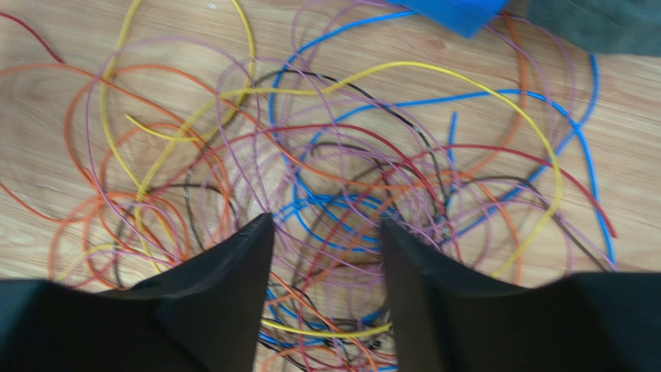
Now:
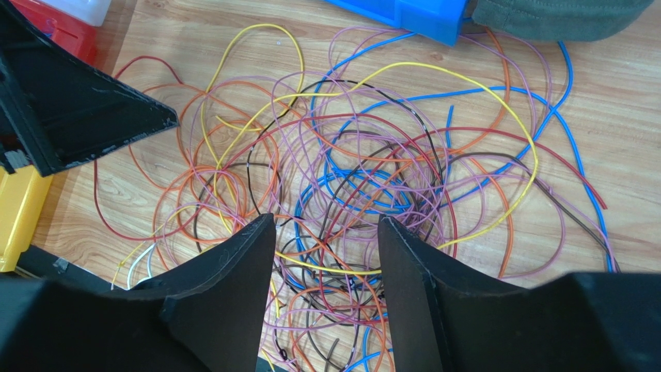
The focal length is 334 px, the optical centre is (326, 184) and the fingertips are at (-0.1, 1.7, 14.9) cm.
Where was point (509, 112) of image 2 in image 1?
[524, 124]
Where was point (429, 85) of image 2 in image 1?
[427, 83]
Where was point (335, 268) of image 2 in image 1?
[315, 322]
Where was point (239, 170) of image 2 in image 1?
[173, 194]
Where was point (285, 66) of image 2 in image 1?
[225, 44]
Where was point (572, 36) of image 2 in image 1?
[644, 51]
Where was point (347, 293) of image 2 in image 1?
[333, 350]
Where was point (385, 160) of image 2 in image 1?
[374, 186]
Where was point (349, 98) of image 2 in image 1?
[325, 100]
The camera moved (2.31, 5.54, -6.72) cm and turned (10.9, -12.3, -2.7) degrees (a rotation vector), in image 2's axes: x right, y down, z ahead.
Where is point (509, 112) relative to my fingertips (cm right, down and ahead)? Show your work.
In image 1: (524, 124)
Lens distortion: small
Corrected for the turn = (524, 124) rotated by (-10.9, 12.3, 2.7) degrees = (634, 196)
Disparity in x = 634 - 509 = 125 px
Pixels from centre = 634 - 326 = 308 px
Depth = (focal length · move right - pixels from centre · move ahead) / disparity = (334 · 2.31 - 308 · (-6.72)) / 125 = (771.54 - (-2069.76)) / 125 = 2841.3 / 125 = 22.7 cm
Right of the camera ≈ 12.6 cm
Down from the camera ≈ -4.9 cm
From the fingertips = (right, down, depth) - fingertips = (12.6, -4.9, 22.7) - (-0.1, 1.7, 14.9) = (12.7, -6.6, 7.8) cm
Between the fingers? no
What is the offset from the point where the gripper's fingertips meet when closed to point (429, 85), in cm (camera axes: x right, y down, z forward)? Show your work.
In image 1: (427, 83)
Lens distortion: small
Corrected for the turn = (427, 83) rotated by (-10.9, 12.3, 2.7) degrees = (510, 150)
Disparity in x = 510 - 429 = 81 px
Pixels from centre = 510 - 326 = 184 px
Depth = (focal length · move right - pixels from centre · move ahead) / disparity = (334 · 2.31 - 184 · (-6.72)) / 81 = (771.54 - (-1236.48)) / 81 = 2008.02 / 81 = 24.8 cm
Right of the camera = (x - centre x) · depth / focal length = (429 - 326) · 24.8 / 334 = 7.6 cm
Down from the camera = (y - centre y) · depth / focal length = (85 - 184) · 24.8 / 334 = -7.4 cm
From the fingertips = (right, down, depth) - fingertips = (7.6, -7.4, 24.8) - (-0.1, 1.7, 14.9) = (7.7, -9.1, 9.9) cm
Between the fingers? no
